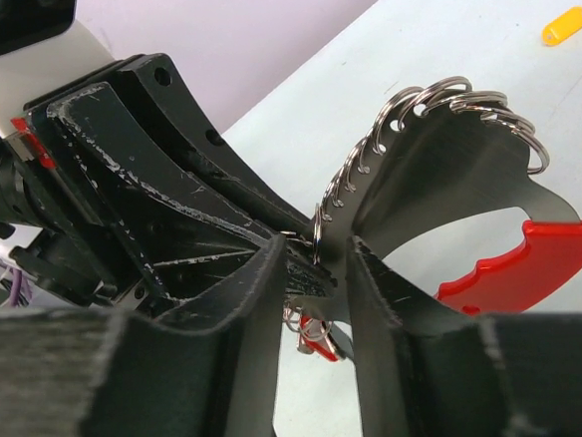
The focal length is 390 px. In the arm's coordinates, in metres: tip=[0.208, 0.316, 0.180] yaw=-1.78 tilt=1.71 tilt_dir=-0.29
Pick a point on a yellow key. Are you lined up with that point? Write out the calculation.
Yellow key: pixel (574, 19)
Where the gripper would land if lowered straight down: (322, 253)
Offset right in the image ≈ 0.215 m
Offset up in the image ≈ 0.307 m
Image right, in the arm's axes = (cos(yaw), sin(yaw)) = (cos(-1.78), sin(-1.78)) = (-0.208, -0.978)
Image up, in the arm's axes = (-sin(yaw), cos(yaw)) = (0.978, -0.208)
Move = offset right * image right + offset up * image up = 0.215 * (-0.208, -0.978) + 0.307 * (0.978, -0.208) = (0.256, -0.274) m
New position = tip + move = (0.208, 0.316) + (0.256, -0.274) = (0.464, 0.042) m
Distance to move = sqrt(0.256^2 + (-0.274)^2) = 0.375 m
Lined up (within 0.02 m)? 0.375 >= 0.02, so no
